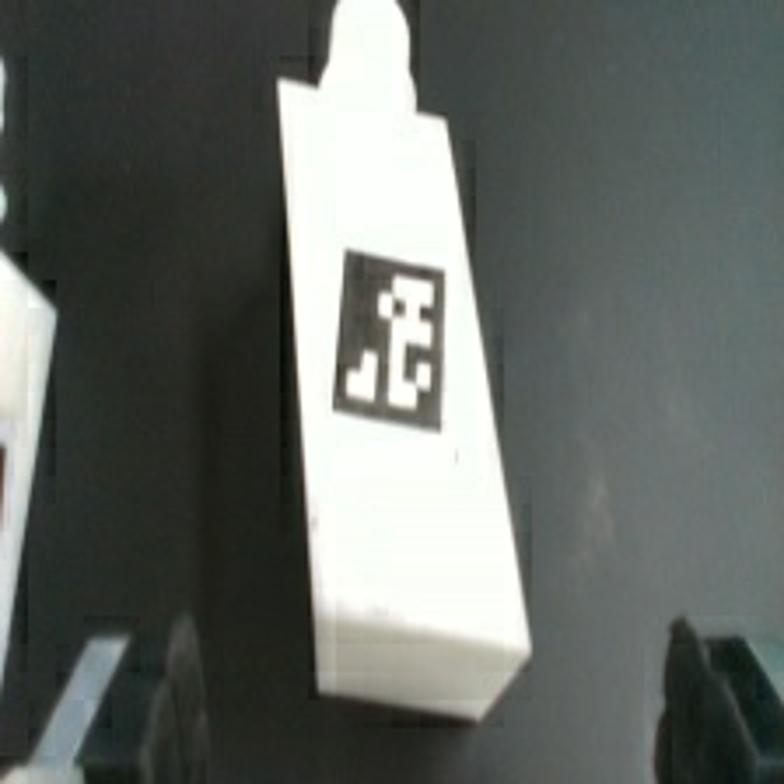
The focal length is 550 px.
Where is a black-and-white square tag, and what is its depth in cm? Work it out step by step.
Position in the image: (390, 344)
Edge pixels: (342, 337), (443, 344)
Size in pixels = √((443 - 342)² + (344 - 337)²) = 101 px
Real size ≈ 1.9 cm
Distance = focal length × real size / size in pixels = 550 × 1.9 / 101 = 10.3 cm
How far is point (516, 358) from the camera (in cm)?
14.2
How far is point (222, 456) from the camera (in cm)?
12.7
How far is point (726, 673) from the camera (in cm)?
7.3
